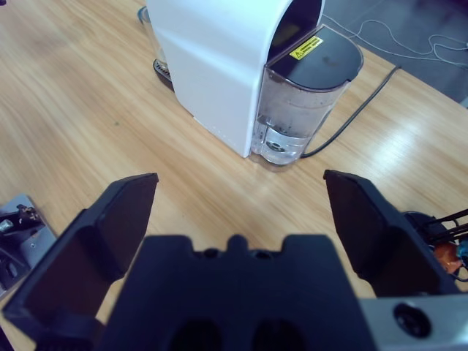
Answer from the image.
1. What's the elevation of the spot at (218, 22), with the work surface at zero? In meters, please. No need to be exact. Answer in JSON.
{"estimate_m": 0.18}
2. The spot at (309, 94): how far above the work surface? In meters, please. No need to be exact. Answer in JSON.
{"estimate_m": 0.16}
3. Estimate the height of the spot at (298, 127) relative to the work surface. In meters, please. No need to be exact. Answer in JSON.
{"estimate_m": 0.11}
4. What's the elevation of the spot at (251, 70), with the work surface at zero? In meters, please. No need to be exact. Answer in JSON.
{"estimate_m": 0.16}
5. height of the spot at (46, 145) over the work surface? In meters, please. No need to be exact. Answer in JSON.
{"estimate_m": 0.00}
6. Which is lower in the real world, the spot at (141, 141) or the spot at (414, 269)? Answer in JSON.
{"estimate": "spot at (141, 141)"}
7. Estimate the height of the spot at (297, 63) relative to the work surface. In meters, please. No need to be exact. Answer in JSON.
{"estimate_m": 0.17}
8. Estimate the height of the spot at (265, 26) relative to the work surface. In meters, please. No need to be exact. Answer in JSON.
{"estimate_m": 0.19}
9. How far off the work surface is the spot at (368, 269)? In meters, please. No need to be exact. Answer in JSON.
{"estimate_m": 0.22}
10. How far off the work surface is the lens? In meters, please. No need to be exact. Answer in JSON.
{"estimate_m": 0.31}
